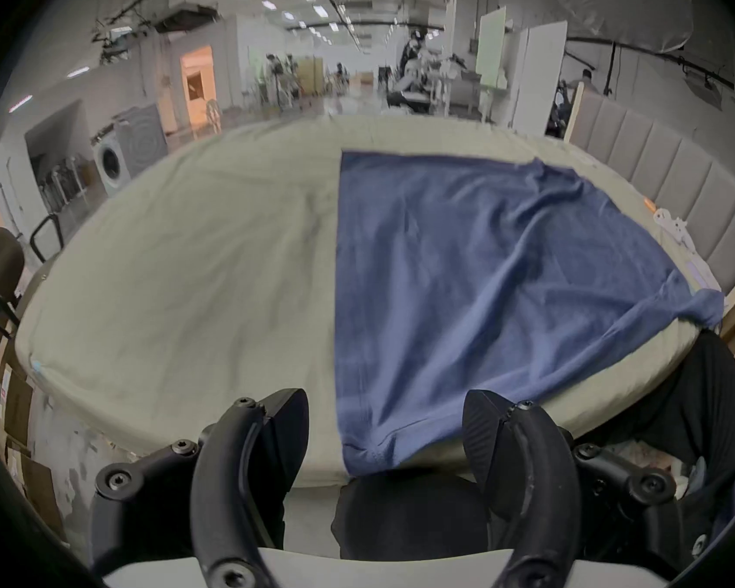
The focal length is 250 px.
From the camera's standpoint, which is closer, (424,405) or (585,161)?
(424,405)

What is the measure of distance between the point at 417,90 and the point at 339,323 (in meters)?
4.561

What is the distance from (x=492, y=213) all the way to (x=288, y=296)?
27.3cm

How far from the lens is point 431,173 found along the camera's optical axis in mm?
374

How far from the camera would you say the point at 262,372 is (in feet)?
0.543

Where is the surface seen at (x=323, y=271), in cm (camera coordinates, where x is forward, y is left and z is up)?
(23.0, 4.2, 2.1)

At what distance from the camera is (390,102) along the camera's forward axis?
10.386 ft

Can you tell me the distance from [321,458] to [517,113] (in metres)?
4.001

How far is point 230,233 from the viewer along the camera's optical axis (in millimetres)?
277

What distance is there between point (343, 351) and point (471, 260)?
0.509 feet

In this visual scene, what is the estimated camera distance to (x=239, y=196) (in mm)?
341

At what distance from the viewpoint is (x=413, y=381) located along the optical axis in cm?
16.1

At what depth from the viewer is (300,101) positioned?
454.7cm

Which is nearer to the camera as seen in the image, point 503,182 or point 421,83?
point 503,182

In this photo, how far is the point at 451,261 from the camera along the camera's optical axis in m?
0.233

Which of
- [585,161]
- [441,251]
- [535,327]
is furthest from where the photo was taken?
[585,161]

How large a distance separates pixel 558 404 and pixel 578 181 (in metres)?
0.574

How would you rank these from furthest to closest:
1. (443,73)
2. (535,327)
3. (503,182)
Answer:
(443,73) > (503,182) > (535,327)

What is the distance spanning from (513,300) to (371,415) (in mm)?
158

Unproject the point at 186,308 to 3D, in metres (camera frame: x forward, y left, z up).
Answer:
(0.201, 0.178, -0.016)

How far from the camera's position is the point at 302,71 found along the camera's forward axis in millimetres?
4563

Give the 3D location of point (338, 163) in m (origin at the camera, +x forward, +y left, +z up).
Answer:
(0.414, 0.057, 0.241)

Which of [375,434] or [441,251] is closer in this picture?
[375,434]
